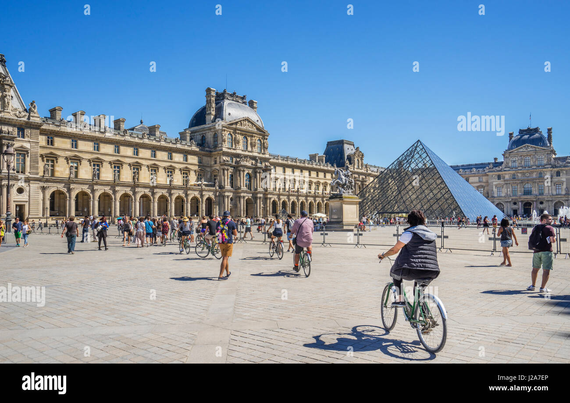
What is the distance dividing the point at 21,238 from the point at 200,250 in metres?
17.5

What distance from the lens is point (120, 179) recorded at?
4962 cm

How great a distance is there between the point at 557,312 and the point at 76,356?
692 cm

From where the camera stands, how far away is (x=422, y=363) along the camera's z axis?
418 centimetres

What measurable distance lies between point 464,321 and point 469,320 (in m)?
0.11

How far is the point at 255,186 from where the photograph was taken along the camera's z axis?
211ft

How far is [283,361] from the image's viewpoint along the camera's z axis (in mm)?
4273

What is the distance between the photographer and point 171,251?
17766mm

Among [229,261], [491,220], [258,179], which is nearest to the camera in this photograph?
[229,261]

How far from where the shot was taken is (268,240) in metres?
24.6

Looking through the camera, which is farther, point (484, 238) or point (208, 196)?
point (208, 196)

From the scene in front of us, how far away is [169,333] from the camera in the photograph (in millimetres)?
5359

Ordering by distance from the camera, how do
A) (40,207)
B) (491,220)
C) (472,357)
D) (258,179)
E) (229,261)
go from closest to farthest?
(472,357) → (229,261) → (40,207) → (491,220) → (258,179)

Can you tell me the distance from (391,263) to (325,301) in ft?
18.3

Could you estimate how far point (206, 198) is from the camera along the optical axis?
2323 inches

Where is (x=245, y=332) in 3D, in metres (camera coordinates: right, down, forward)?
(-0.52, 1.75, 5.38)

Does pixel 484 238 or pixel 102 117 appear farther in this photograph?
pixel 102 117

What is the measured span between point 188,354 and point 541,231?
739cm

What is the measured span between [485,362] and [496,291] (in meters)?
4.68

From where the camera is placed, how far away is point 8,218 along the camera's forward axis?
2873cm

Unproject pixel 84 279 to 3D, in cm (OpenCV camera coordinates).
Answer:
(-483, 189, 973)

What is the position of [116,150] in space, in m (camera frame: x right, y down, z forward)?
(-20.64, -6.27, 49.50)
